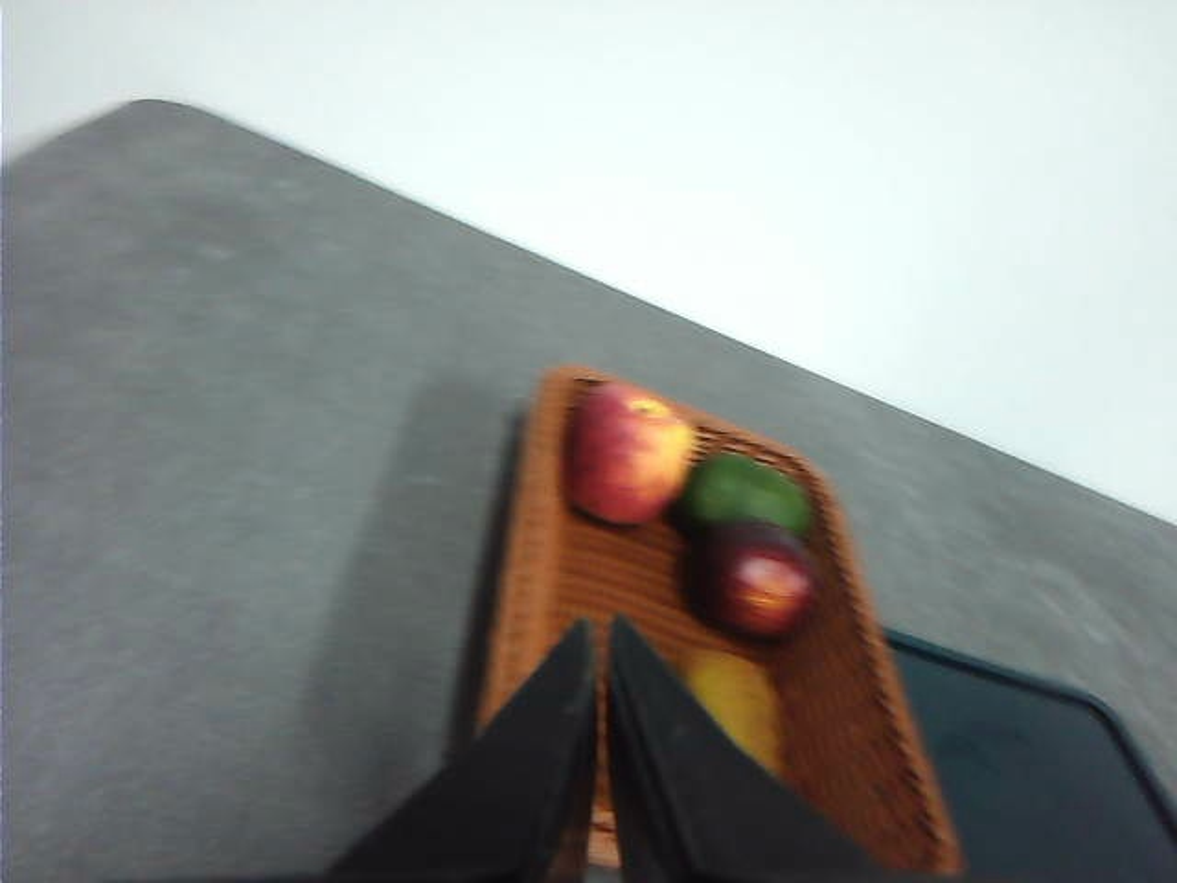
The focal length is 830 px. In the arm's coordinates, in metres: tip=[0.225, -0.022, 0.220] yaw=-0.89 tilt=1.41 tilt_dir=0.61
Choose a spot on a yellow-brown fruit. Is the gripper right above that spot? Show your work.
Yellow-brown fruit: at (734, 703)
Where the gripper would land: below the picture
Error right in the picture ≈ 0.118 m
Error up in the picture ≈ 0.147 m
Picture right, in the arm's axes = (cos(yaw), sin(yaw)) = (cos(-0.89), sin(-0.89)) = (0.629, -0.777)
Picture up, in the arm's axes = (-sin(yaw), cos(yaw)) = (0.777, 0.629)
Move = error right · picture right + error up · picture up = 0.118 · (0.629, -0.777) + 0.147 · (0.777, 0.629) = (0.188, 0.001) m
New position = tip + move = (0.225, -0.022) + (0.188, 0.001) = (0.413, -0.021) m
Length of the move = √(0.188² + 0.001²) = 0.188 m
Lined up (within 0.02 m)? 0.188 ≥ 0.02, so no
